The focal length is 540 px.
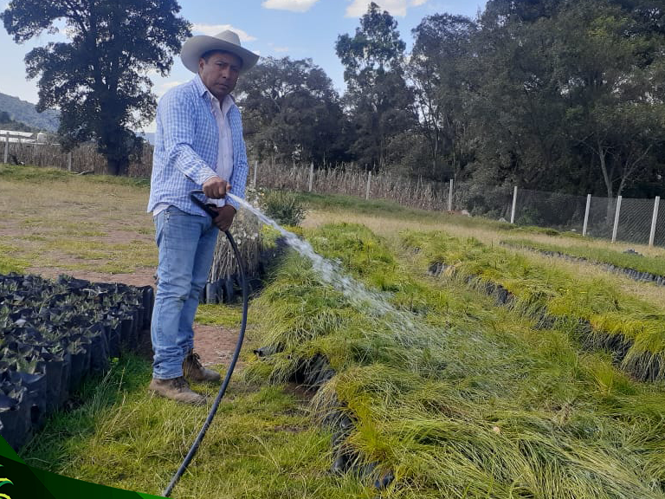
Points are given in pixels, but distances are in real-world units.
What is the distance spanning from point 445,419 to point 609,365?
4.74ft

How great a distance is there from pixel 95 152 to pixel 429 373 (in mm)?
22728

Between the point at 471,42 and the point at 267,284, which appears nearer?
the point at 267,284

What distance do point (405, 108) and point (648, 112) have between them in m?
12.2

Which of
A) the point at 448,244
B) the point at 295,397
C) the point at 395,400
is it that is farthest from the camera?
the point at 448,244

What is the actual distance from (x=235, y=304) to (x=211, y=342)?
1.07m

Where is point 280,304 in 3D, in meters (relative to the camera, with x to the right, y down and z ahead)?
(-0.36, 0.38, 3.75)

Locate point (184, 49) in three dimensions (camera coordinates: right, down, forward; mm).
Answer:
(-698, -944, 2540)

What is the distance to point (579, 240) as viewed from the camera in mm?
15120

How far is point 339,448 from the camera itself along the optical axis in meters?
1.98

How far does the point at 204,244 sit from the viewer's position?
2.61 m

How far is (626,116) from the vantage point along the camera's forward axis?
18433mm

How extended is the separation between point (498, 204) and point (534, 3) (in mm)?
9859

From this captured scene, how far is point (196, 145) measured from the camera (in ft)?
8.01

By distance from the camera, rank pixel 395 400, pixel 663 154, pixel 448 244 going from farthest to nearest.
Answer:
pixel 663 154 → pixel 448 244 → pixel 395 400

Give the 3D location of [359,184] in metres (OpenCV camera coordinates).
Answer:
(1.10, -2.66, 22.08)

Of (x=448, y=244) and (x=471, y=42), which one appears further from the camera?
(x=471, y=42)

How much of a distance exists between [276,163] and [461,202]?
10.3 m

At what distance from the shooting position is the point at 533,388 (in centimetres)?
240

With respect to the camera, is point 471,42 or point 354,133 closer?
point 471,42

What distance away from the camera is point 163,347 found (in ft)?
7.97

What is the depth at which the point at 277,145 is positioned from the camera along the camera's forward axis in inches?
1103

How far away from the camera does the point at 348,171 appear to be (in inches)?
885
